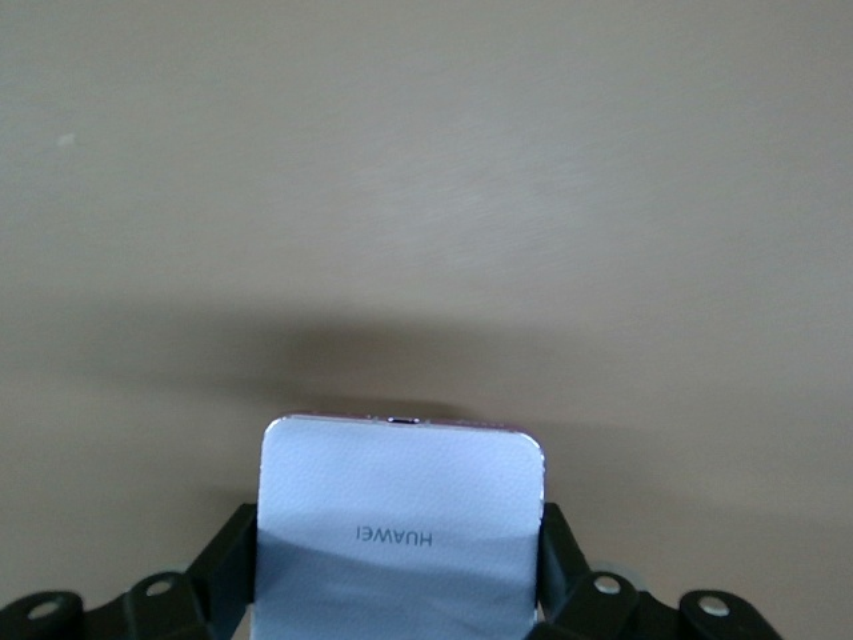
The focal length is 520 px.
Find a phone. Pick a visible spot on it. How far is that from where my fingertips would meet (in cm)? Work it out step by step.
Where the fingertips would meet: pixel (398, 521), depth ≈ 16.4 cm
Phone: pixel (397, 523), depth ≈ 12.9 cm
Forward = object depth - fingertip depth = 12.9 - 16.4 = -3.5 cm
Right of the fingertips ≈ 0.2 cm
Down from the fingertips ≈ -1.3 cm
Total distance = √(forward² + right² + down²) = √((-3.5)² + 0.2² + (-1.3)²) = 3.7 cm
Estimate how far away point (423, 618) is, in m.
0.13
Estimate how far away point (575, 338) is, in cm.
19.1
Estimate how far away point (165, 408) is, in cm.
18.8
